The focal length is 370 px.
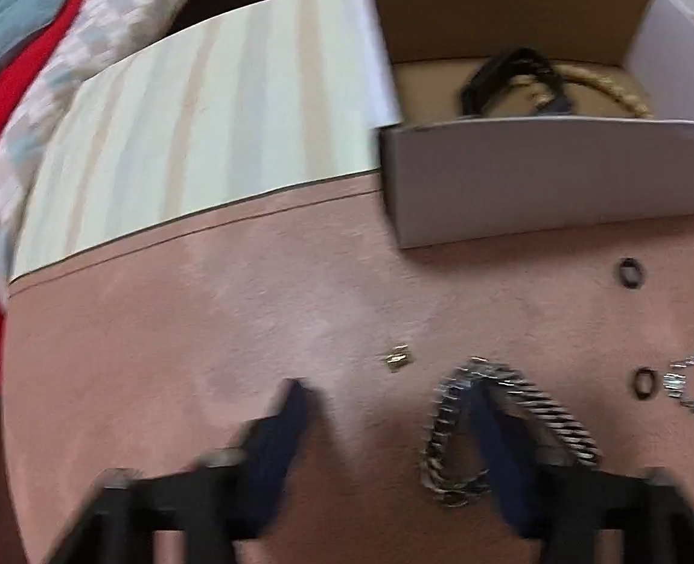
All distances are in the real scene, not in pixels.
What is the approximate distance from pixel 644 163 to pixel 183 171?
20.9 cm

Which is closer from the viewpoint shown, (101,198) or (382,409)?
(382,409)

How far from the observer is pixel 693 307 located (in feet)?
0.37

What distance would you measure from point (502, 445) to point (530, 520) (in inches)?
0.86

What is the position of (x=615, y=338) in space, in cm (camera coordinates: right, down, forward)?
(10.6, 2.2, 11.8)

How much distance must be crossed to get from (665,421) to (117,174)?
314 millimetres

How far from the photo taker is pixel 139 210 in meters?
0.18

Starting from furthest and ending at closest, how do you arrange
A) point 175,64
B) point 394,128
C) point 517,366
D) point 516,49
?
point 175,64 → point 516,49 → point 517,366 → point 394,128

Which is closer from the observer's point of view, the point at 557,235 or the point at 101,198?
the point at 557,235

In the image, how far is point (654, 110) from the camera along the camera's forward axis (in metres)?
0.15

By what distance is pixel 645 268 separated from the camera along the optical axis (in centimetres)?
12.4

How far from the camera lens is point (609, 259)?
128 mm

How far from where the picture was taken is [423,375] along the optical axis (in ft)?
0.42

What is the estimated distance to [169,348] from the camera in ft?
0.48

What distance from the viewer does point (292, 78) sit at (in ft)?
0.63

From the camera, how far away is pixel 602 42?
0.15 metres

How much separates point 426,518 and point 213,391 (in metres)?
0.10

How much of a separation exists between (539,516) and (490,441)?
28 millimetres

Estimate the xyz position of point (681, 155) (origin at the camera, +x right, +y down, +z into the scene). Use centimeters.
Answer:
(11.3, -4.5, 8.2)

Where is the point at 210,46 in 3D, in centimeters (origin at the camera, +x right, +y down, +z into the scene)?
(-10.7, -17.6, 22.4)

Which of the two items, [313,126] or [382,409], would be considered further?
[313,126]

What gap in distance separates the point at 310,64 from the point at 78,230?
0.17 meters

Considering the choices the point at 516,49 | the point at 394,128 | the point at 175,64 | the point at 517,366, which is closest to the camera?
the point at 394,128
